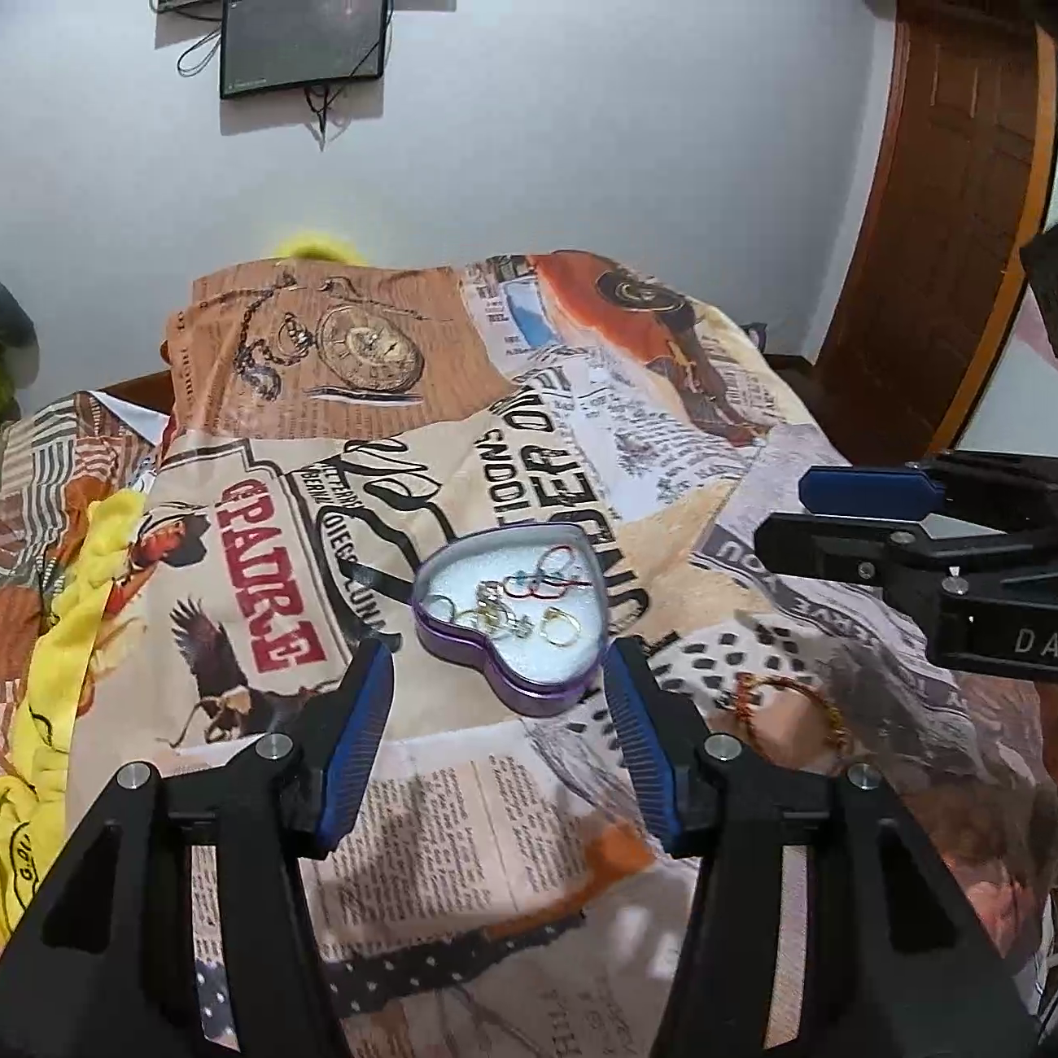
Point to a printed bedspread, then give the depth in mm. (467, 815), 188 mm
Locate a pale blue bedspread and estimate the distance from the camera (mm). not in this picture
